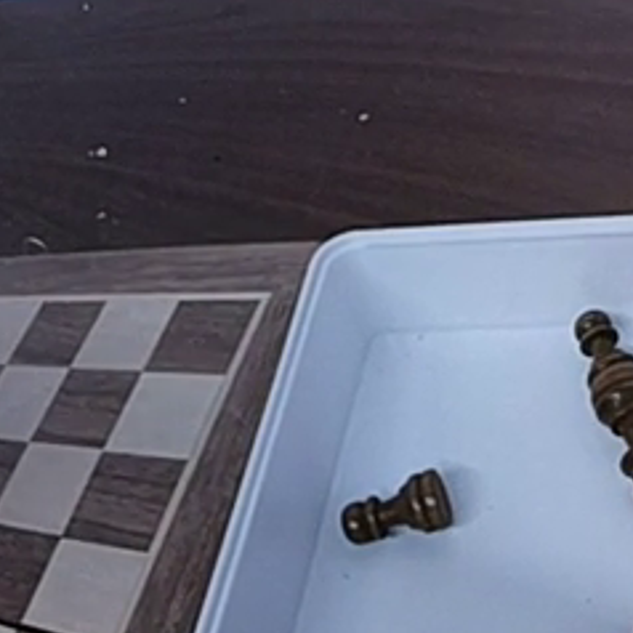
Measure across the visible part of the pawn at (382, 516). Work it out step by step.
Physical size ~ 2.9 cm
Edge pixels: (343, 530), (449, 495)
Apparent size = sqrt((449 - 343)**2 + (530 - 495)**2) = 112 px
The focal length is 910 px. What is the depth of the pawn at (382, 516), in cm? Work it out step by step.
Depth = focal length * physical size / apparent size = 910 * 2.9 / 112 = 23.6 cm
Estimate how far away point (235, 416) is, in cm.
25.2
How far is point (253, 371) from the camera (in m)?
0.26
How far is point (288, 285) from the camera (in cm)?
28.0
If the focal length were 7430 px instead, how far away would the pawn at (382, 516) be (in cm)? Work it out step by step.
Depth = focal length * physical size / apparent size = 7430 * 2.9 / 112 = 192.4 cm
